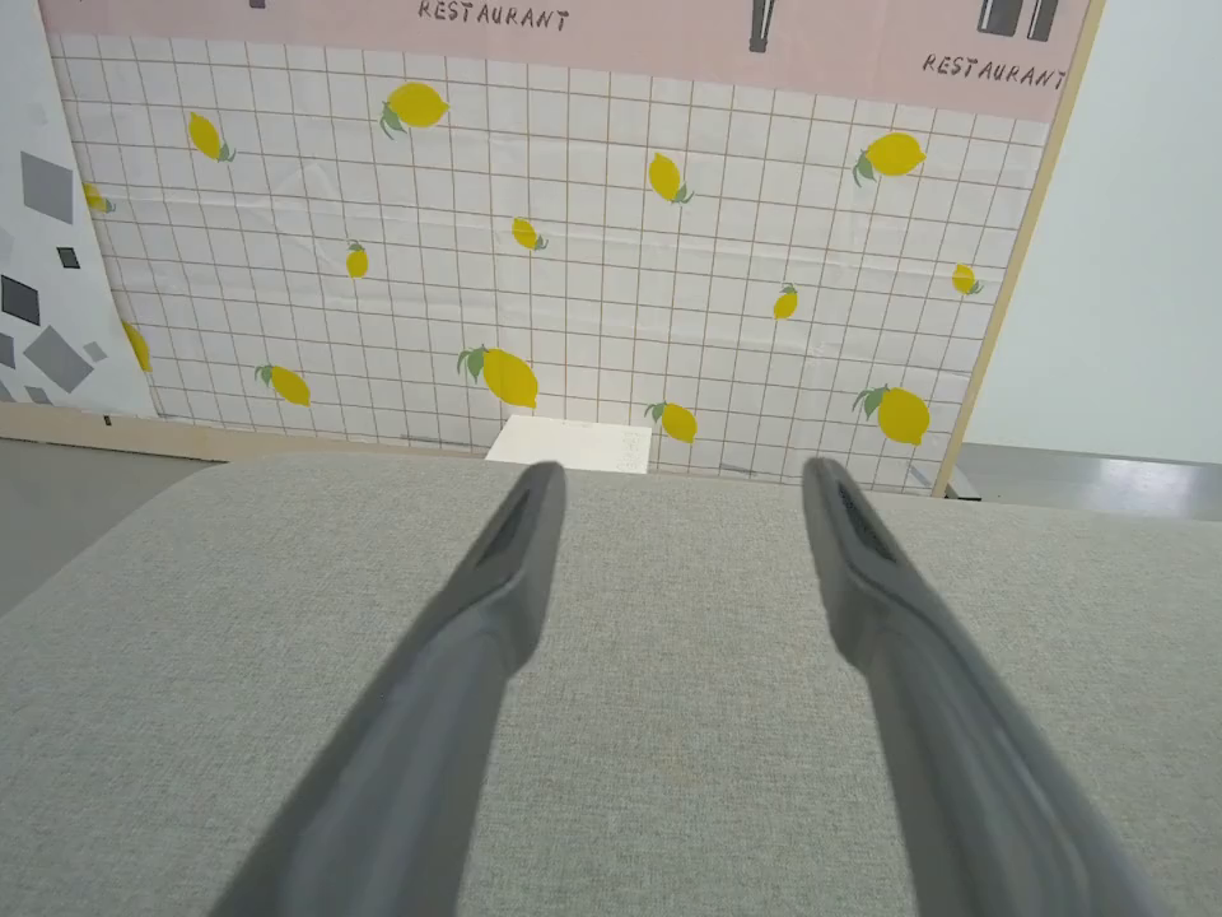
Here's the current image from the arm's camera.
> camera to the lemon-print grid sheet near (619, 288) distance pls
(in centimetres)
Approximately 86.0 cm.
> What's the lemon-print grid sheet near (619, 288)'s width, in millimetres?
Around 460 mm across.
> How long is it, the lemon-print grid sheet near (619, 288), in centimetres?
It measures roughly 123.3 cm.
